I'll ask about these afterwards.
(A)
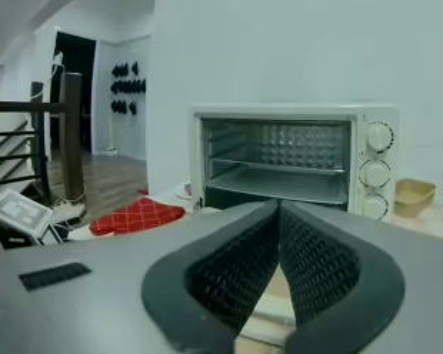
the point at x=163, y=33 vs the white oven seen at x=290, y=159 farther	point at x=163, y=33
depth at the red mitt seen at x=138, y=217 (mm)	511
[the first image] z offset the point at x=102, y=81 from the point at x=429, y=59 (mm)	3526
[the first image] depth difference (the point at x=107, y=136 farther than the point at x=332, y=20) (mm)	3892
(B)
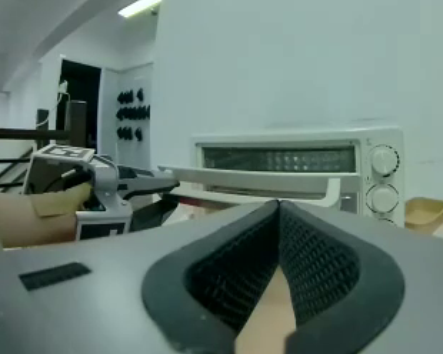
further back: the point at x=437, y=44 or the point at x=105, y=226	point at x=437, y=44
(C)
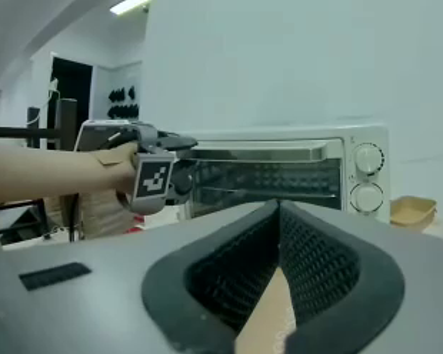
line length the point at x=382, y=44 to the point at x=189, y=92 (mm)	763
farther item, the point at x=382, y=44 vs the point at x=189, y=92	point at x=189, y=92
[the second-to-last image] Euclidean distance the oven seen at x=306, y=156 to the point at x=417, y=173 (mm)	476
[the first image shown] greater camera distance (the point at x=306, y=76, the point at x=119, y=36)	point at x=119, y=36
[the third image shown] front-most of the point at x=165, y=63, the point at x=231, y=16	point at x=231, y=16
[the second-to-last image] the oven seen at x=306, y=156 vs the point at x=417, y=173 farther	point at x=417, y=173
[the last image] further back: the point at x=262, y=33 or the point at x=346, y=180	point at x=262, y=33
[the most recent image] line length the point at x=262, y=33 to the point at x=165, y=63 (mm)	494
